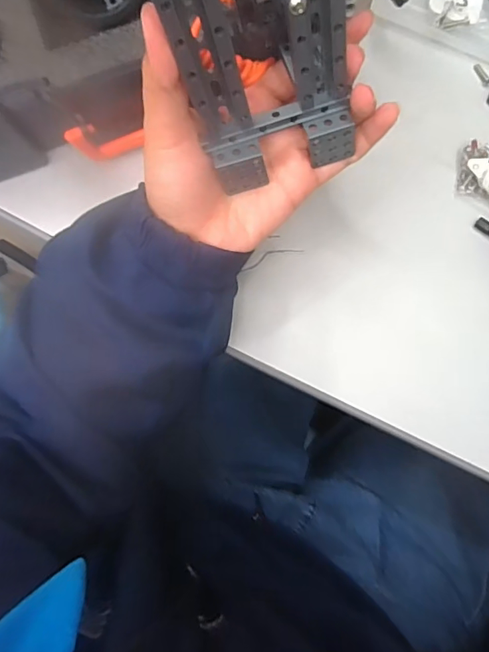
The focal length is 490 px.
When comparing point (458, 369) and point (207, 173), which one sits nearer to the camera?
point (207, 173)

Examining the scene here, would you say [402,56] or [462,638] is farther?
[462,638]

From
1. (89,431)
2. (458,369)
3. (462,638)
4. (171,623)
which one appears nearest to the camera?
(171,623)

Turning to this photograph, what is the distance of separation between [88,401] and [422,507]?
1.050 feet

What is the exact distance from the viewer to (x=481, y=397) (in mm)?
322

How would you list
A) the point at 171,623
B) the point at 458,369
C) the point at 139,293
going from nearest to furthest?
the point at 171,623 → the point at 139,293 → the point at 458,369

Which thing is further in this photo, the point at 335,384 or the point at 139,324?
the point at 335,384

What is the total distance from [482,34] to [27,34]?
1.015ft

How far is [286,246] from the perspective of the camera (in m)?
0.324

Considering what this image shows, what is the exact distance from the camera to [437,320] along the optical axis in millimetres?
329

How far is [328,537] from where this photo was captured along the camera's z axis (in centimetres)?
43.6

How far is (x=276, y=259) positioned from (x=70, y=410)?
15.3cm

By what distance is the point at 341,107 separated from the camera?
9.05 inches

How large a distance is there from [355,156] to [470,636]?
42.6cm

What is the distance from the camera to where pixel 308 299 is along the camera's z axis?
0.327 meters

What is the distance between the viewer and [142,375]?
28.4 centimetres

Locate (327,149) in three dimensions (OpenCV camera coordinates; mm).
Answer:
(43, -92, 243)

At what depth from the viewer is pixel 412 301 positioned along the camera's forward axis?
331 mm

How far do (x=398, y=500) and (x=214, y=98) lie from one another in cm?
38.3

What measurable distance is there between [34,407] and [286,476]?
0.266 m

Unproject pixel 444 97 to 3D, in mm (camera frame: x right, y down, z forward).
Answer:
(150, -171, 340)

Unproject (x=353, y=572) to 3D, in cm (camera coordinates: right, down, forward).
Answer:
(9.3, 20.2, 43.1)

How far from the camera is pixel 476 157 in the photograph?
0.320 m
